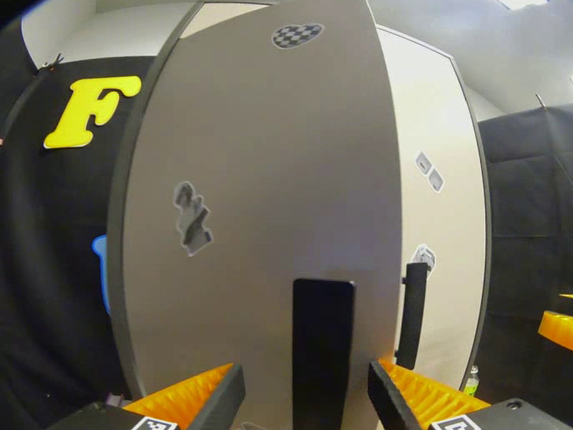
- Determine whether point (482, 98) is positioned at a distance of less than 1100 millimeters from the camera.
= no
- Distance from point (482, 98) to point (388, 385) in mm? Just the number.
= 3228
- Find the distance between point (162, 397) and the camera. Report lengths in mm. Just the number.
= 84
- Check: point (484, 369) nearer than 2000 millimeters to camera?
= yes
